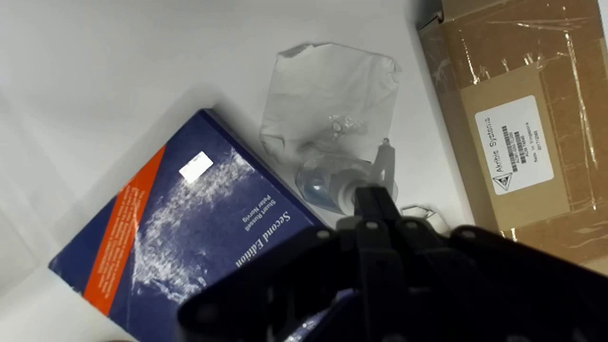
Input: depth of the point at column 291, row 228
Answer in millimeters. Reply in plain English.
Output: The point at column 291, row 228 has a depth from the camera of 280 mm.
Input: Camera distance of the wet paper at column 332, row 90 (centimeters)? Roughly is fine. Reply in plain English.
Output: From the lens, the wet paper at column 332, row 90 is about 33 cm away.
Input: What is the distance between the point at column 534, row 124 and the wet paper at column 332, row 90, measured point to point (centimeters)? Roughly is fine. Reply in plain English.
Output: Straight-line distance, the point at column 534, row 124 to the wet paper at column 332, row 90: 18 cm.
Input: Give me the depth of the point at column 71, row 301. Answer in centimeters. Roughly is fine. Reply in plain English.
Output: The depth of the point at column 71, row 301 is 32 cm.
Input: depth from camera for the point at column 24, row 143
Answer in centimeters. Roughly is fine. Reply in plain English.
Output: The range from the camera to the point at column 24, row 143 is 30 cm.
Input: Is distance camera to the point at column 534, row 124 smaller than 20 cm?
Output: Nope.
